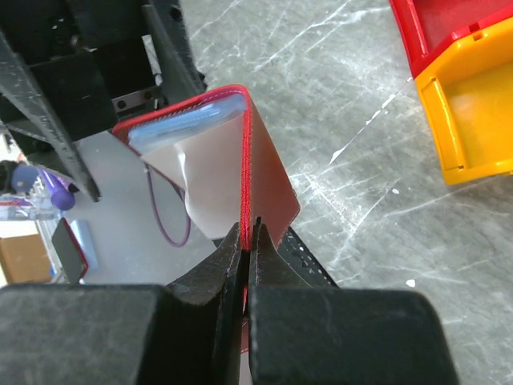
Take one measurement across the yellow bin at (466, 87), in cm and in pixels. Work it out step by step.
True span ≈ 12.7 cm
Edges: (464, 38), (464, 181)
Span in the image = 181 − 38 = 143 px
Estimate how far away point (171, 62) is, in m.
0.19
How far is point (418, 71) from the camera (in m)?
0.33
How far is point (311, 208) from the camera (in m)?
0.43
